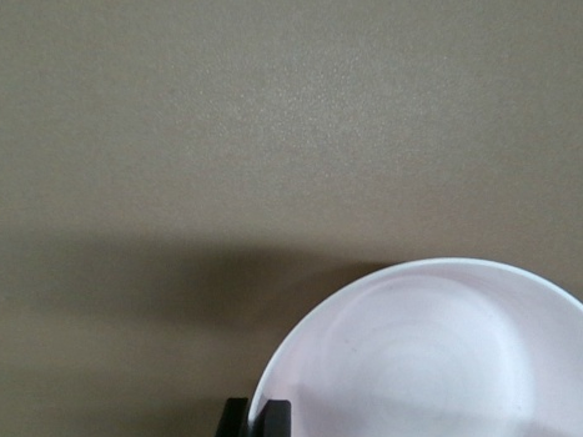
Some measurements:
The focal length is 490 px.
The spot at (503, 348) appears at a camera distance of 178 millimeters.
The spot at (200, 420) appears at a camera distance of 183 millimeters.
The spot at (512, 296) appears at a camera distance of 162 millimeters.
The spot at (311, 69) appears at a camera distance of 176 millimeters.
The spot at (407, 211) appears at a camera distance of 179 millimeters.
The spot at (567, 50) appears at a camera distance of 176 millimeters.
